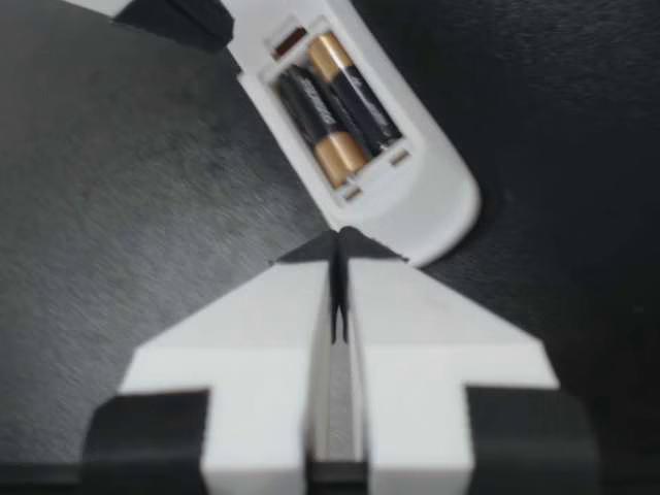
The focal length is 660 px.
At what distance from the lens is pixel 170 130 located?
28.5 centimetres

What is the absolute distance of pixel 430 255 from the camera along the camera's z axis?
21.9 centimetres

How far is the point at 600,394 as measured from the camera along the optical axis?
20.4 cm

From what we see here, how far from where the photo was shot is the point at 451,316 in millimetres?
76

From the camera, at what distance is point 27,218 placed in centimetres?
32.0

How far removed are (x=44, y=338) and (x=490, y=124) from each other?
22.3 centimetres

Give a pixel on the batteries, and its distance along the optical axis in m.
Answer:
(335,108), 0.227 m

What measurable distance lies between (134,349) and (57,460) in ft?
0.227

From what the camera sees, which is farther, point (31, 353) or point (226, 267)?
point (31, 353)

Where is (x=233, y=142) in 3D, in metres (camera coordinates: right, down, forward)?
(-0.038, -0.047, 0.270)

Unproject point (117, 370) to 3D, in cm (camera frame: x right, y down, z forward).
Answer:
(-9.3, 5.0, 28.9)

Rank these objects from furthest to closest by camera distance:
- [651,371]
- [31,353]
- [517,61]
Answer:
[31,353] > [517,61] > [651,371]

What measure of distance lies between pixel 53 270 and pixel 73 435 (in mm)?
77

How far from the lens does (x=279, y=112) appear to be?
0.761 ft

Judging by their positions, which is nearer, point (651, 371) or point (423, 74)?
point (651, 371)

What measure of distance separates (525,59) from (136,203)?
0.172m

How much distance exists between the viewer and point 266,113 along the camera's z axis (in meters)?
0.235

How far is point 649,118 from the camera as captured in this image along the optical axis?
0.662 feet
